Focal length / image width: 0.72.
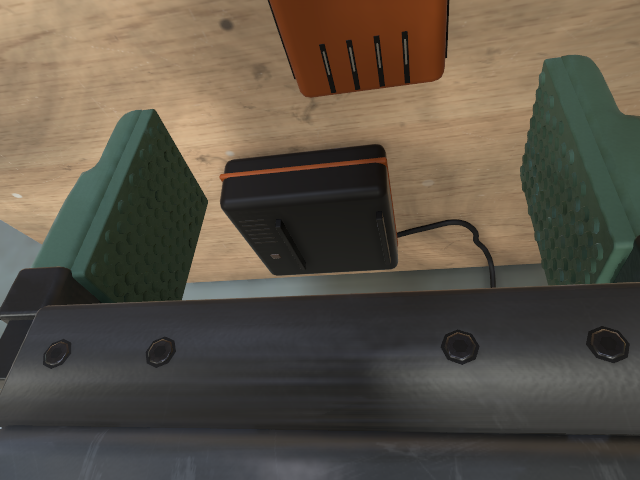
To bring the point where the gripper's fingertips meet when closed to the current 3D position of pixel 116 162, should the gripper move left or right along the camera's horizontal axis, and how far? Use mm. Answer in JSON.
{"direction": "left", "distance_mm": 55}

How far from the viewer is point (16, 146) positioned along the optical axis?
1.267 feet

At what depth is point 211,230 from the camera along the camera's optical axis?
512 mm

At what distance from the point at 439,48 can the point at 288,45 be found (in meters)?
0.07

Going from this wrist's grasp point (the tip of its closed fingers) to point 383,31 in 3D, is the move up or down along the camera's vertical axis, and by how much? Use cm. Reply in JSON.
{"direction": "up", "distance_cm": 6.2}

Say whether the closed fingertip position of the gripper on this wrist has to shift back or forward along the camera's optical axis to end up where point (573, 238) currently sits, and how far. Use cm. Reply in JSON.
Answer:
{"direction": "back", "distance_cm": 3.8}

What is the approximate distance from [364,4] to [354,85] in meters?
0.04

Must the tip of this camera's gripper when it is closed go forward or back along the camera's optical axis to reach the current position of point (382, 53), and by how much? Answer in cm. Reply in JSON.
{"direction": "forward", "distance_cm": 8.1}

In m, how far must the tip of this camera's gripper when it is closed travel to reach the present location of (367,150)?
0.24

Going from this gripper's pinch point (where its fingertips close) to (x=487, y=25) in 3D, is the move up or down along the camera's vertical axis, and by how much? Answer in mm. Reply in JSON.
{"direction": "up", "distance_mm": 98}

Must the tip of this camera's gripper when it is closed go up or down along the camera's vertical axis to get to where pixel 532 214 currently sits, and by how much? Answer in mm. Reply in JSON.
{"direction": "down", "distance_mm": 20}

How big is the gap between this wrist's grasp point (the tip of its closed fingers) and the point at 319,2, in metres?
0.09

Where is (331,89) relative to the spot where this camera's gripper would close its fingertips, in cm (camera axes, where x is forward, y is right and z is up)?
(10.1, -0.1, 4.7)

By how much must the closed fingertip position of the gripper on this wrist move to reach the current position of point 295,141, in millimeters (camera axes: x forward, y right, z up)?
(242, -26, 51)

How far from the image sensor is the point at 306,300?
0.231 feet

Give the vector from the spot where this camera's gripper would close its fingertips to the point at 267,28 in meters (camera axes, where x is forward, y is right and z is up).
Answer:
(0.149, -0.038, 0.099)

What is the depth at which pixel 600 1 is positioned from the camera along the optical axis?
256 millimetres

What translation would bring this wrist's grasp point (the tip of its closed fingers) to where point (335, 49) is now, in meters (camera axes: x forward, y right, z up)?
(0.080, 0.000, 0.058)

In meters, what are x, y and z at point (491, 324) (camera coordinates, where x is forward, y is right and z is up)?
(0.063, 0.023, -0.011)

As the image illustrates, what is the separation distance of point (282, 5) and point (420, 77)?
0.07 meters
